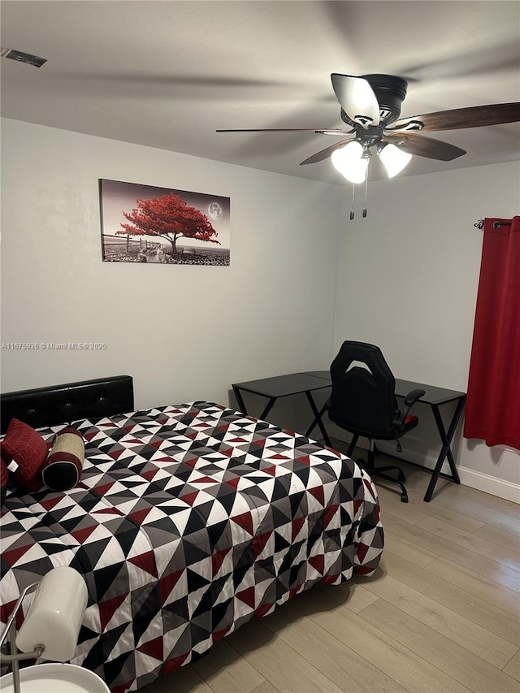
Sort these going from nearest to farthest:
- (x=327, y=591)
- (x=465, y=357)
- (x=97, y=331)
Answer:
(x=327, y=591) → (x=97, y=331) → (x=465, y=357)

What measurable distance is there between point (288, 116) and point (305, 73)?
0.52 m

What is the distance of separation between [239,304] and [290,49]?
2.16 metres

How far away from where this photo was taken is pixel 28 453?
77.2 inches

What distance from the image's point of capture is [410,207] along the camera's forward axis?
12.4 feet

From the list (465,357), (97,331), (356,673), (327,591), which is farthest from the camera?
(465,357)

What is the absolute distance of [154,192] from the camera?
10.1 feet

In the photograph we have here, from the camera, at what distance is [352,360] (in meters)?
3.12

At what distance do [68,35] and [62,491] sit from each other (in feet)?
5.59

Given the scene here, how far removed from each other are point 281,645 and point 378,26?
7.74 feet

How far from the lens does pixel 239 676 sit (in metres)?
1.88

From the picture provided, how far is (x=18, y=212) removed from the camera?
8.38 feet

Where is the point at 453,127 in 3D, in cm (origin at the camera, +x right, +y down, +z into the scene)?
(77, -87, 188)

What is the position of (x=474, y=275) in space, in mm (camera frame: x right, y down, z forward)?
(1570, -518, 3480)

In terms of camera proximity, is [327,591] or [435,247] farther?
[435,247]

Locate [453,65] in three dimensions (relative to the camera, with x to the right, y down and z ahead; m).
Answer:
(0.71, -1.03, 1.74)

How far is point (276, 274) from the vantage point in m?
3.89

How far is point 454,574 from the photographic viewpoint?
2.53 metres

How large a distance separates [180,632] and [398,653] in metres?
0.94

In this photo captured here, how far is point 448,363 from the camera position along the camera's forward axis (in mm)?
3689

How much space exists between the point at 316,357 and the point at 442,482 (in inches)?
58.4

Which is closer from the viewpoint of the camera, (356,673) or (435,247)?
(356,673)

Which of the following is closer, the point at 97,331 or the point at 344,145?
the point at 344,145
